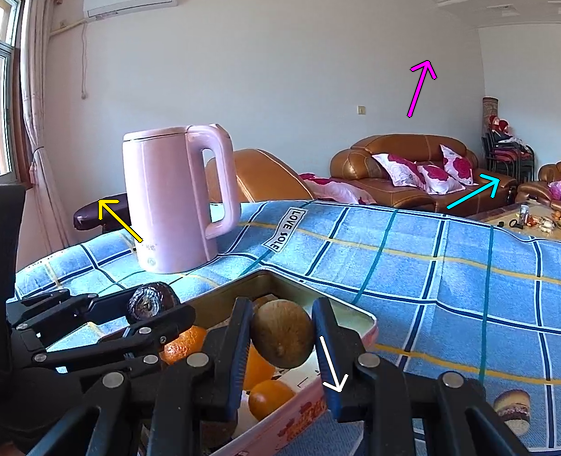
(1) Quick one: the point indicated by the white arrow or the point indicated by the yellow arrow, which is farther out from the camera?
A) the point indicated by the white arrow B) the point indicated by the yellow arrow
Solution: B
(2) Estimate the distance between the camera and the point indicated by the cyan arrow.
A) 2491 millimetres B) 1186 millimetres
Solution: A
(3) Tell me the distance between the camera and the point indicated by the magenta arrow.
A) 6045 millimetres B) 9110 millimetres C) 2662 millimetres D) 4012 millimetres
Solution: C
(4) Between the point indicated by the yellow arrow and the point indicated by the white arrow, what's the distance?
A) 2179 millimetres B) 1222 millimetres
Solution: A
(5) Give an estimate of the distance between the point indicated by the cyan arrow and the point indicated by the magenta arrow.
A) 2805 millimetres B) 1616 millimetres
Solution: B
